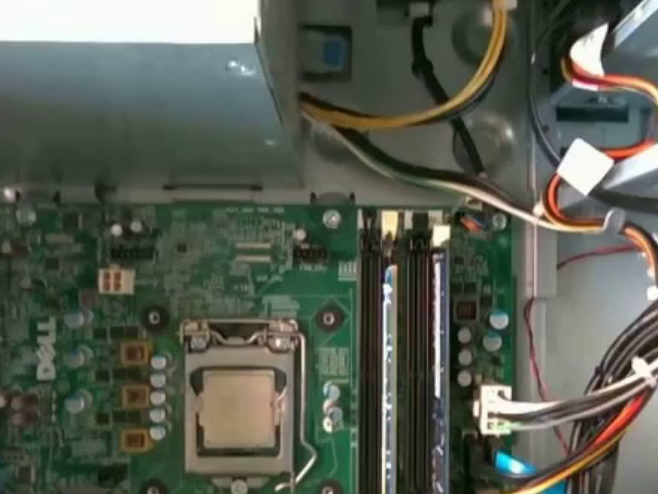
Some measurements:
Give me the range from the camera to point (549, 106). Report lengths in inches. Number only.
10.6
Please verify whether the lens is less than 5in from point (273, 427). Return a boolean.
false
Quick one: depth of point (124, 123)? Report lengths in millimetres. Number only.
177
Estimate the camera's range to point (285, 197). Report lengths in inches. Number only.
10.6
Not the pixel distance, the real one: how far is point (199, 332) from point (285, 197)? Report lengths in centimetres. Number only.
7.1
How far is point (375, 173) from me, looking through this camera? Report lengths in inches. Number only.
10.7
